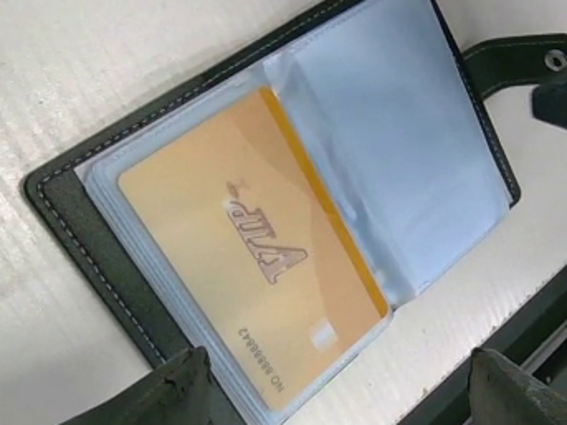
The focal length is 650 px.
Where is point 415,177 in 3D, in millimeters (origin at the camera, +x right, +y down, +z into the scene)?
(47, -12, 231)

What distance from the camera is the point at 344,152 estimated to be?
21.5 centimetres

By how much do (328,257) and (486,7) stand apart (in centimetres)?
13.1

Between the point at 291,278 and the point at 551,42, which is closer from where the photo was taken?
the point at 291,278

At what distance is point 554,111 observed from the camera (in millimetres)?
222

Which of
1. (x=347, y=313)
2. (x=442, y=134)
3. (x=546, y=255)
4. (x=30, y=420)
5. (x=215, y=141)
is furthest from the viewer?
(x=546, y=255)

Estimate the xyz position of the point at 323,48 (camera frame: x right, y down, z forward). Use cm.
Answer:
(1.3, -5.2, 21.5)

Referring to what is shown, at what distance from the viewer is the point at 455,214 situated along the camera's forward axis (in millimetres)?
240

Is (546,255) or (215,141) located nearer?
(215,141)

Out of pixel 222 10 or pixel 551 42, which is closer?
pixel 222 10

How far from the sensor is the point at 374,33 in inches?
8.90

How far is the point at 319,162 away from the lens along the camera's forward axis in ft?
0.687

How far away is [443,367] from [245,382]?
3.55 inches

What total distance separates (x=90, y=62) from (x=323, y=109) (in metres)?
0.070

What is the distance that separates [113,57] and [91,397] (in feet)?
0.304

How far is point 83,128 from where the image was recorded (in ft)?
0.594

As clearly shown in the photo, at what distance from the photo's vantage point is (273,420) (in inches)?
8.00

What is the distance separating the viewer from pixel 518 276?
0.273 metres

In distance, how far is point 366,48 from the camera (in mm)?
224

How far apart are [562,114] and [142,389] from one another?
0.173 meters

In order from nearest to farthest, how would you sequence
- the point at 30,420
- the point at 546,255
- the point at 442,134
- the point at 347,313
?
the point at 30,420 → the point at 347,313 → the point at 442,134 → the point at 546,255

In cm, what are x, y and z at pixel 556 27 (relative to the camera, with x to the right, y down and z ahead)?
(12.2, -8.3, 29.0)

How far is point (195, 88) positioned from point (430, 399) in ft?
0.475
